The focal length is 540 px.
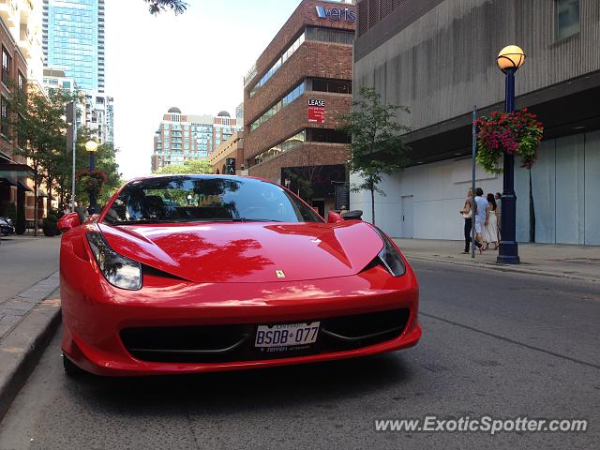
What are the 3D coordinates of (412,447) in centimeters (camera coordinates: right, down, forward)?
(47, 94, 226)

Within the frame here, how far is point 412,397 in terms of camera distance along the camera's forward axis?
9.36ft

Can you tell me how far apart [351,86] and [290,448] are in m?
42.0

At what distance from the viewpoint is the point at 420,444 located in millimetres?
2291

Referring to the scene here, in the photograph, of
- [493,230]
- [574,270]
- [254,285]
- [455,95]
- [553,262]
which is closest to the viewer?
[254,285]

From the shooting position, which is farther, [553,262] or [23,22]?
[23,22]

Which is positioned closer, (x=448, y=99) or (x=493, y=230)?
(x=493, y=230)

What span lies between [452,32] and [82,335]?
21734 mm

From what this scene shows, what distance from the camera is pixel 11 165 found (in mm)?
25078

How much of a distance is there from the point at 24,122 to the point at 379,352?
1260 inches

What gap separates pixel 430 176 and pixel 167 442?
2667 centimetres

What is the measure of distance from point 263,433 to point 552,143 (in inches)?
825

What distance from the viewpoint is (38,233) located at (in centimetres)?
3366

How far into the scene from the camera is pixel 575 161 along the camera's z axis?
19.4 m

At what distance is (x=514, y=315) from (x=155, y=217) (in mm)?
3708

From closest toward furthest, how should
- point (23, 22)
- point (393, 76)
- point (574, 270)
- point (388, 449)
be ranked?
point (388, 449), point (574, 270), point (393, 76), point (23, 22)

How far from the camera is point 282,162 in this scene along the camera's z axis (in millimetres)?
45594

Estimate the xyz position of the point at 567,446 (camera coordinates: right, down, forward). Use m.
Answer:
(1.13, 0.93, 2.26)

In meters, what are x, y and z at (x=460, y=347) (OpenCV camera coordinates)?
(1.20, 0.91, 4.00)

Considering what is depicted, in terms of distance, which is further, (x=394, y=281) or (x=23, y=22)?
(x=23, y=22)

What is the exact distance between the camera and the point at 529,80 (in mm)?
17375

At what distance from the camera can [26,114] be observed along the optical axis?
30125 millimetres

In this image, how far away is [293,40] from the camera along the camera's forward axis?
43.9 metres
